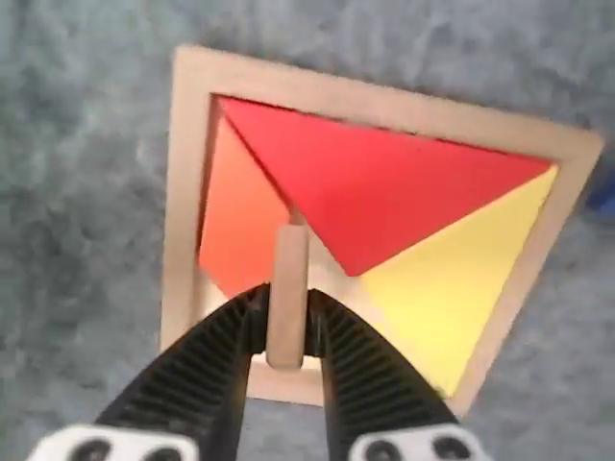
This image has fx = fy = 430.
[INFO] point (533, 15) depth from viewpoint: 115 millimeters
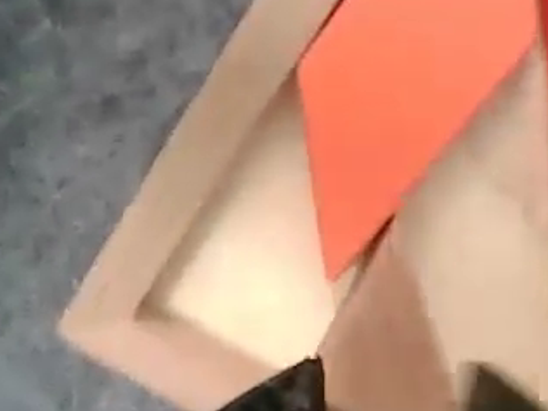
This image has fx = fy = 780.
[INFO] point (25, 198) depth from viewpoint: 138 millimeters
